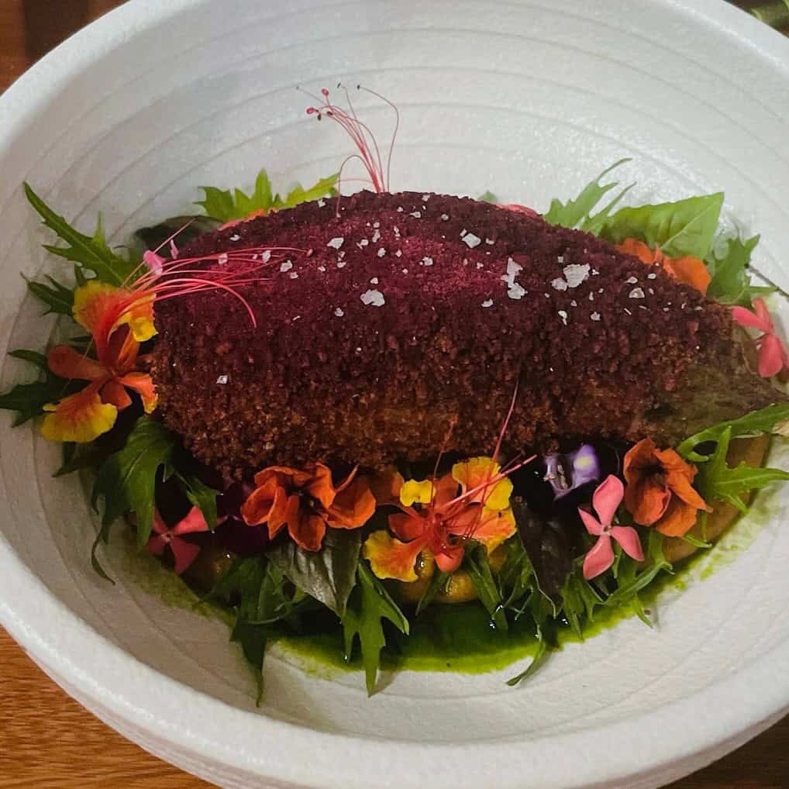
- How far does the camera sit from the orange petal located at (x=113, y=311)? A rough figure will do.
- ~36 centimetres
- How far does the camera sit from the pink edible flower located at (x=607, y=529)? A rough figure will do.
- ~36 centimetres
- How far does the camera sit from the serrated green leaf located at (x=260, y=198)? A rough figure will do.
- ~43 centimetres
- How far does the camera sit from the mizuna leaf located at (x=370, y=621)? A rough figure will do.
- ~36 centimetres
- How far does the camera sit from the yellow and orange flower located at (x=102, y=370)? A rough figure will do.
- ~36 centimetres
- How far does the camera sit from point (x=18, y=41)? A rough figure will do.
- ~49 centimetres
